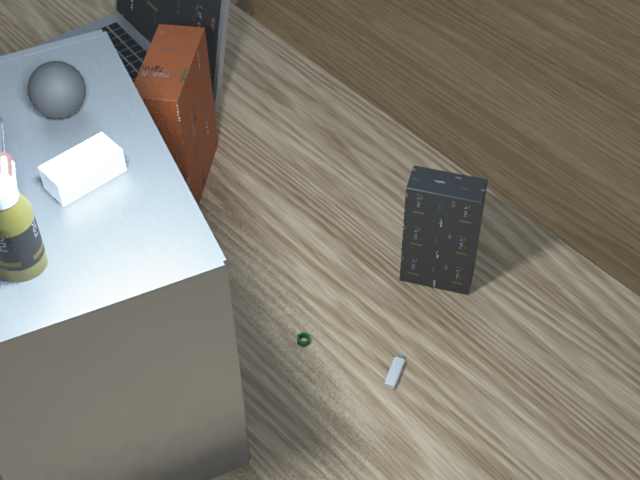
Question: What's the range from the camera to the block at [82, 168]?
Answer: Approx. 0.93m.

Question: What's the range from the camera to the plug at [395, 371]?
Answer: Approx. 1.21m.

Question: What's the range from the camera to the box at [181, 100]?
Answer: Approx. 1.27m.

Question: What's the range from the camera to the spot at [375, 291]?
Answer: Approx. 1.31m.

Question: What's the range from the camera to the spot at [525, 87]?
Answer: Approx. 2.87m.

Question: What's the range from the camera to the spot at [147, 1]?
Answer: Approx. 1.60m.

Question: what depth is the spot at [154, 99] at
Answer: Approx. 1.25m.

